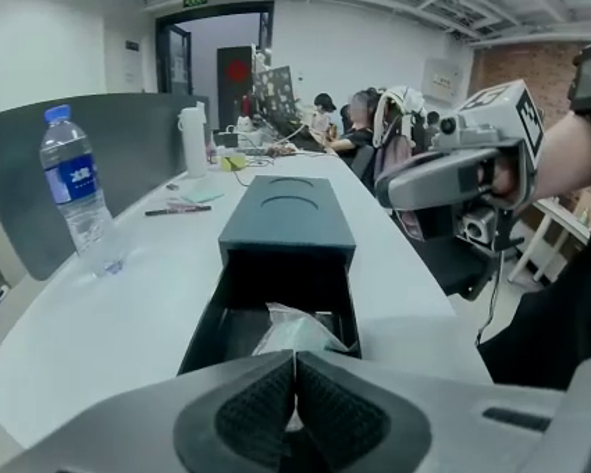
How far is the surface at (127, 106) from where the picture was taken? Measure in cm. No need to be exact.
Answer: That's 33 centimeters.
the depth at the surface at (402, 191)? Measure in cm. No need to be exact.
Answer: The camera is 14 centimeters from the surface at (402, 191).
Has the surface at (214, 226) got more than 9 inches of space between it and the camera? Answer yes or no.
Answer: Yes.
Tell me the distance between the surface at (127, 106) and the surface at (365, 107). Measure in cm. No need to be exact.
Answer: Roughly 138 centimeters.
